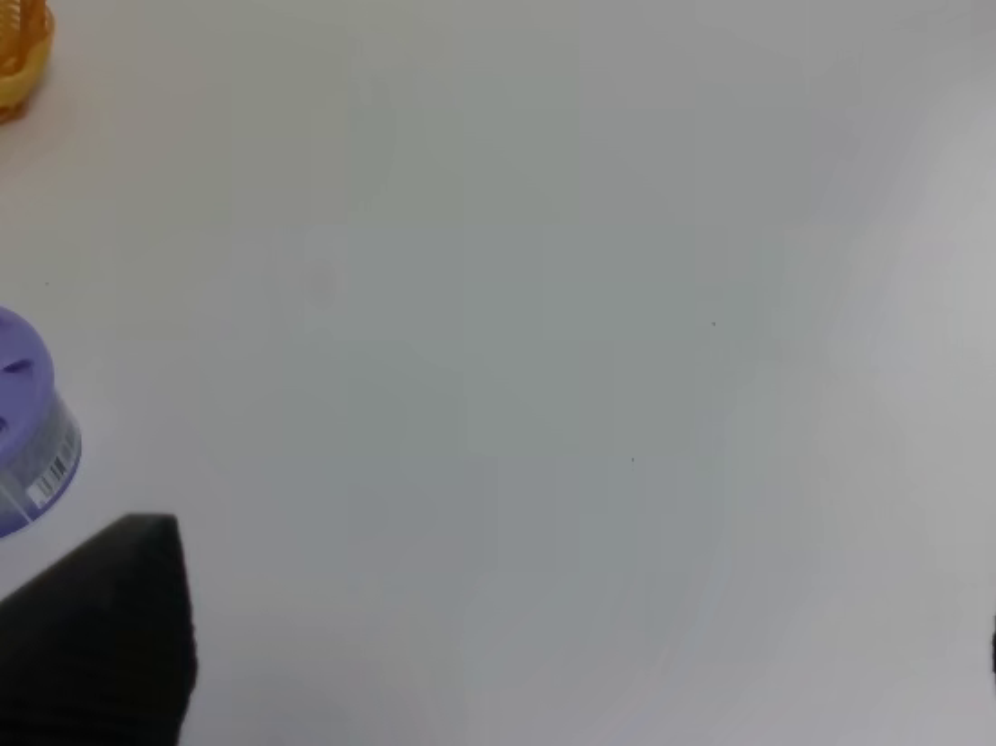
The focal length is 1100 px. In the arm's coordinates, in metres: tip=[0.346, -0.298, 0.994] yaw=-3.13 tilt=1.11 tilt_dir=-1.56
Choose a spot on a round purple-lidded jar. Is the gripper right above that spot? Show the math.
Round purple-lidded jar: pixel (26, 420)
Where the gripper would land: below the image
Gap right in the image ≈ -0.171 m
Gap up in the image ≈ 0.154 m
Image right, in the arm's axes = (cos(yaw), sin(yaw)) = (cos(-3.13), sin(-3.13)) = (-1.000, -0.012)
Image up, in the arm's axes = (-sin(yaw), cos(yaw)) = (0.012, -1.000)
Move = gap right × image right + gap up × image up = -0.171 × (-1.000, -0.012) + 0.154 × (0.012, -1.000) = (0.173, -0.152) m
Target = tip + move = (0.346, -0.298) + (0.173, -0.152) = (0.519, -0.450) m
Length of the move = √(0.173² + (-0.152)²) = 0.230 m
Lined up (within 0.02 m)? 0.230 ≥ 0.02, so no
